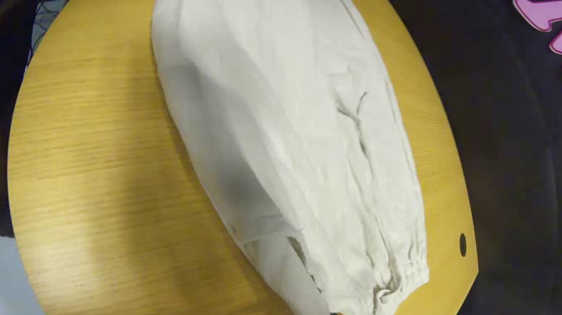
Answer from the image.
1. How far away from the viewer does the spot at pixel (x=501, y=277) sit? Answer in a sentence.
From the lens, the spot at pixel (x=501, y=277) is about 0.454m away.
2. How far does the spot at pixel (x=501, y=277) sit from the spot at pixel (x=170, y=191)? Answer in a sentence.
As the crow flies, the spot at pixel (x=170, y=191) to the spot at pixel (x=501, y=277) is 0.777m.
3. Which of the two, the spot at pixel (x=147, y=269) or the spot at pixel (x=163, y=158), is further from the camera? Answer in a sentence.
Out of the spot at pixel (x=147, y=269) and the spot at pixel (x=163, y=158), the one further from the camera is the spot at pixel (x=163, y=158).
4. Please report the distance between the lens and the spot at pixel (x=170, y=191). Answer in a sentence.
Along the camera's viewing axis, the spot at pixel (x=170, y=191) is 0.149m out.
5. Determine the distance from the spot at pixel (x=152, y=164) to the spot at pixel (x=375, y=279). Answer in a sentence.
Going straight from the spot at pixel (x=152, y=164) to the spot at pixel (x=375, y=279) covers 0.224m.
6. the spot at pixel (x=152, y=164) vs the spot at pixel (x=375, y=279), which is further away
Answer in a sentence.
Checking the spot at pixel (x=152, y=164) against the spot at pixel (x=375, y=279), the farther from the camera turns out to be the spot at pixel (x=375, y=279).
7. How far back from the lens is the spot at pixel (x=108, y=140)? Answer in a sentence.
The spot at pixel (x=108, y=140) lies at roughly 0.134m from the camera.
